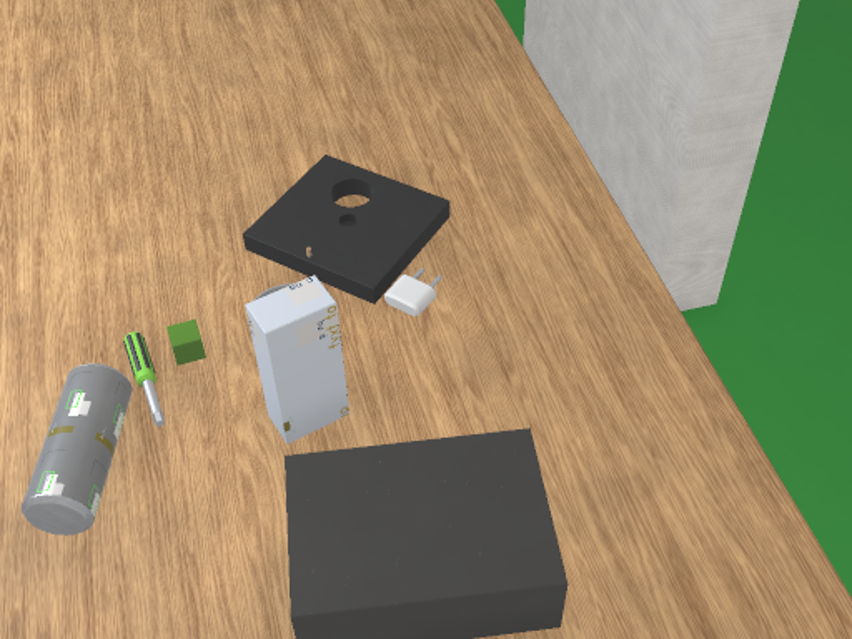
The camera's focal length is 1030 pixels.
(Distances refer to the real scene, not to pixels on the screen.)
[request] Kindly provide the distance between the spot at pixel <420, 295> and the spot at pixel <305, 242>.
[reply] 13 centimetres.
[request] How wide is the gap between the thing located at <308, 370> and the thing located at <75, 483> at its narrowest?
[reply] 11 centimetres.
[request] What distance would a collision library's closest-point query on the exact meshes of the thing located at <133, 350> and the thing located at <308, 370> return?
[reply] 8 centimetres.
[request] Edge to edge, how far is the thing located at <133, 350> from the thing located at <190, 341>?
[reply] 2 centimetres.
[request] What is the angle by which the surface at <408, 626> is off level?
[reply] 90 deg.
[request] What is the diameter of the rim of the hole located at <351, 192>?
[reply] 4 centimetres.
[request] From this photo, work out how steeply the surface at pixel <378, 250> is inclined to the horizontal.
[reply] 0 deg.
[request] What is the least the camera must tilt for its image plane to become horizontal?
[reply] 43 deg.
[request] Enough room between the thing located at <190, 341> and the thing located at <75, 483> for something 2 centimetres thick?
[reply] Yes.
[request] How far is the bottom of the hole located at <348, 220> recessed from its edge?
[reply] 1 centimetre.
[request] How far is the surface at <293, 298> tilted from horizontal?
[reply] 0 deg.
